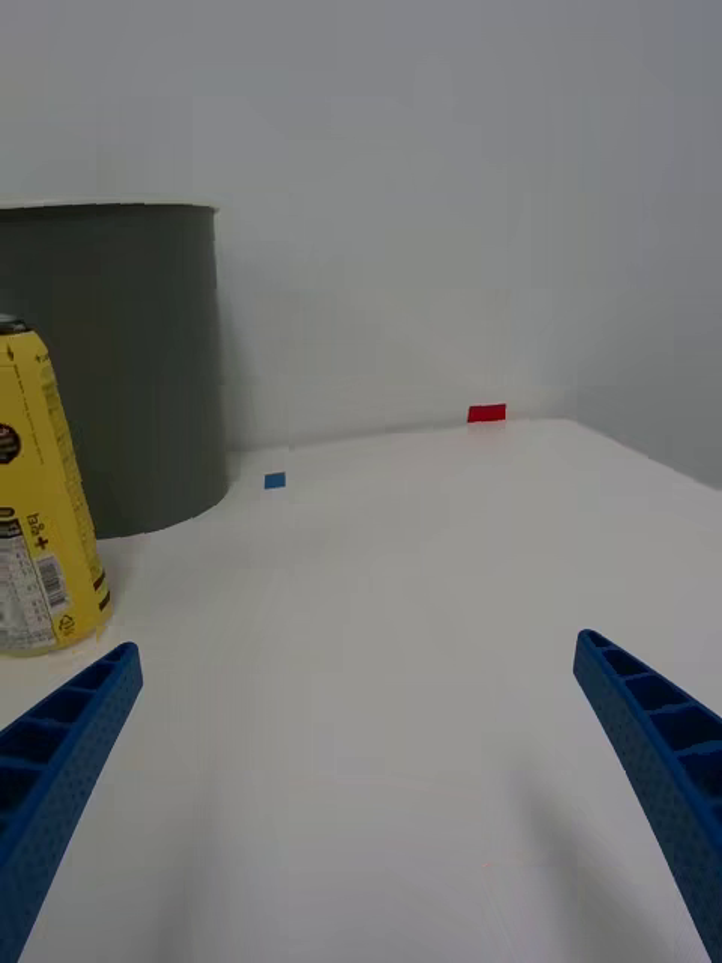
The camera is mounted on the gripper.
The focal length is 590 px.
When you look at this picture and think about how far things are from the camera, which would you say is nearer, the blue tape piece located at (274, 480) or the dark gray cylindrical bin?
Of the blue tape piece located at (274, 480) and the dark gray cylindrical bin, the lower depth value goes to the dark gray cylindrical bin.
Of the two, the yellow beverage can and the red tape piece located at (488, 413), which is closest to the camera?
Looking at the yellow beverage can and the red tape piece located at (488, 413), the camera sits closer to the yellow beverage can.
